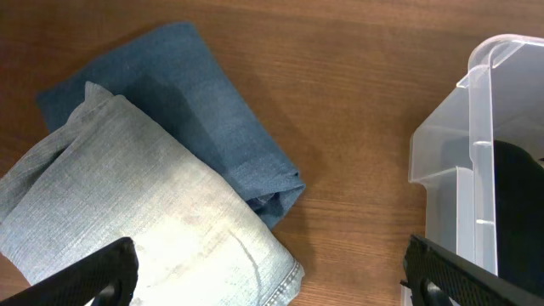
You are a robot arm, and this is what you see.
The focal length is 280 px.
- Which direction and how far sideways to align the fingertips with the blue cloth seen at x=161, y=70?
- Left by 11.6 cm.
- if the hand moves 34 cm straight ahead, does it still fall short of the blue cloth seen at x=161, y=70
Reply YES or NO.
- NO.
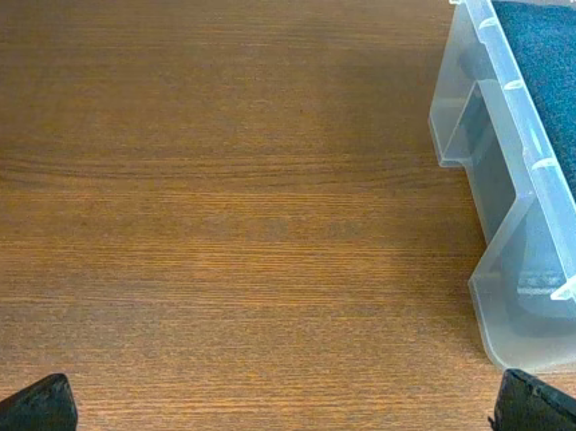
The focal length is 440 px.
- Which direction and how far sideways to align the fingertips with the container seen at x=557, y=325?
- Right by 13.0 cm.
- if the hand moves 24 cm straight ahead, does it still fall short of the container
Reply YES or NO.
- NO.
